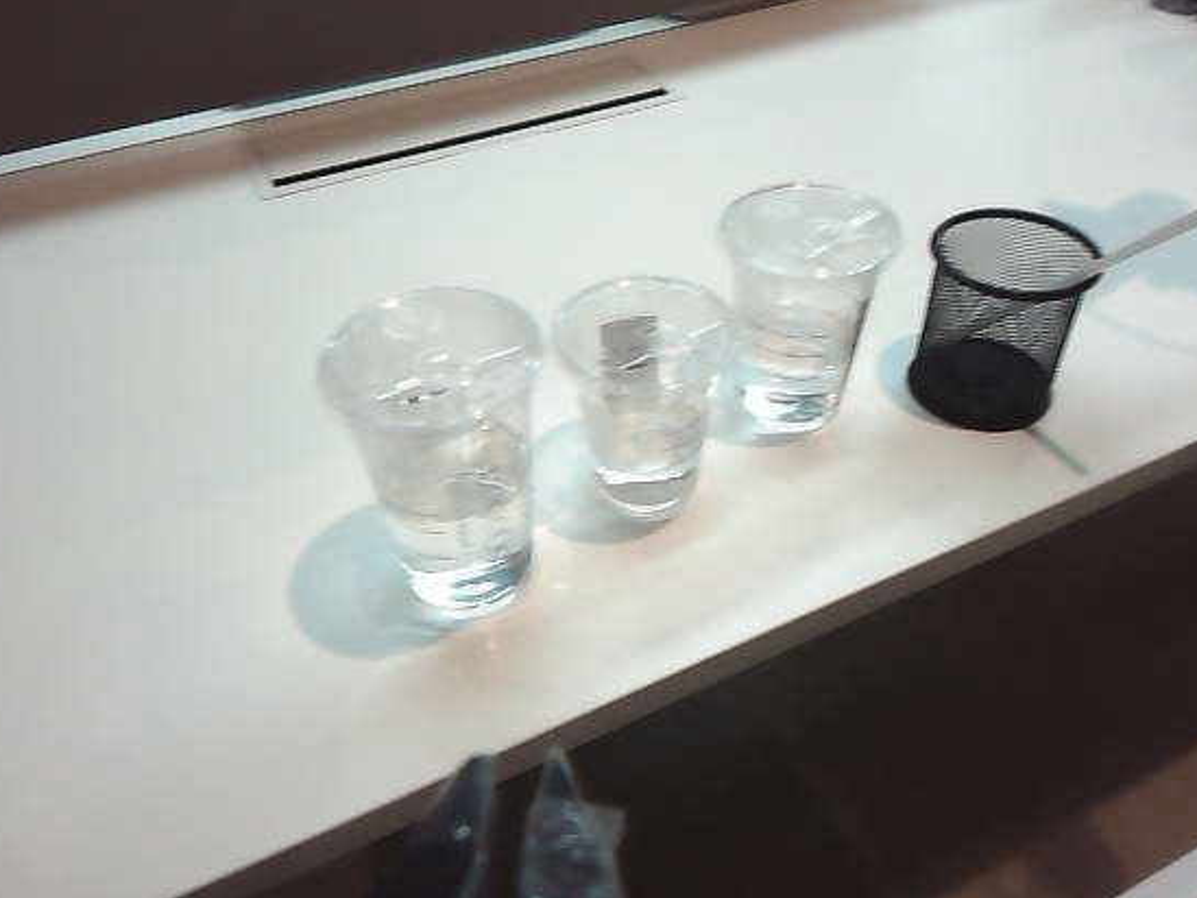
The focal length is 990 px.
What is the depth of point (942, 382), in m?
0.588
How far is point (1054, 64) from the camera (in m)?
0.966
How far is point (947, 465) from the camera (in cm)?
56.7
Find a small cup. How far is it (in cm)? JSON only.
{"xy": [642, 341], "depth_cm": 49.1}
